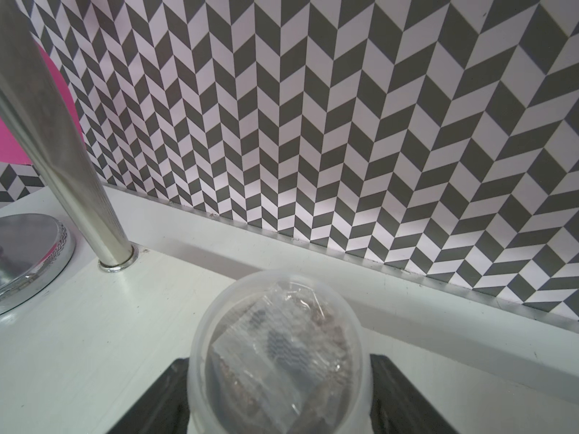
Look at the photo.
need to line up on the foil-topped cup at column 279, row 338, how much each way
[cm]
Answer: right by 0.5 / up by 1.1
